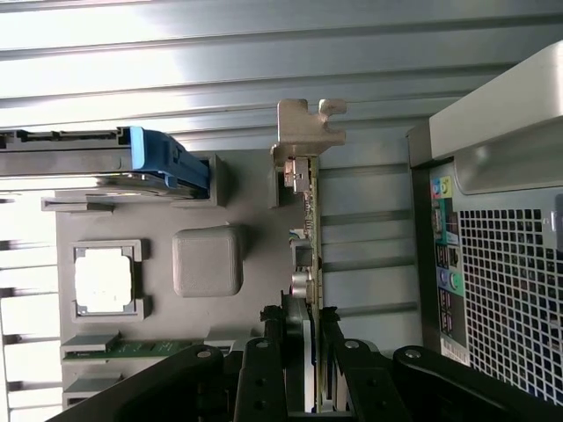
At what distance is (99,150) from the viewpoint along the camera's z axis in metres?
0.137

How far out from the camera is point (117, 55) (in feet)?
0.960

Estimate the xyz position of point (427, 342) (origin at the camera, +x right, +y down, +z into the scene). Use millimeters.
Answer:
(119, 103, 279)

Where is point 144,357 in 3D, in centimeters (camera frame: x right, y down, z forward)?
(-10.2, 10.7, 25.9)

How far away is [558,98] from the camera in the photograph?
5.30 inches

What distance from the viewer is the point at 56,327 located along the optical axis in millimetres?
294

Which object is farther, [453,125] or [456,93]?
[456,93]

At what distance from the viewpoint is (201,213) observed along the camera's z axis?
28.8 cm

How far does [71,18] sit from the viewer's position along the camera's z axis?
0.959 feet

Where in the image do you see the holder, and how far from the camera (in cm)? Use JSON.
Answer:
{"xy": [250, 200], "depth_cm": 28.8}

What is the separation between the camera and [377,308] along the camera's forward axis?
0.962 feet

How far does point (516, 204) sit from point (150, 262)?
259 mm

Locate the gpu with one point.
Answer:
(310, 228)

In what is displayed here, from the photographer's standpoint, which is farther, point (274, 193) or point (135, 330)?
point (135, 330)

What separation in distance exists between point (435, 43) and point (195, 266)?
0.921 feet

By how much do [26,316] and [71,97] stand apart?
192mm

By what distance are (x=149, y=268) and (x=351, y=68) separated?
0.239 m

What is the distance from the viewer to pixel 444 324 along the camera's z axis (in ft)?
0.886

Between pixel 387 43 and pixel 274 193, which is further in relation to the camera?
pixel 387 43
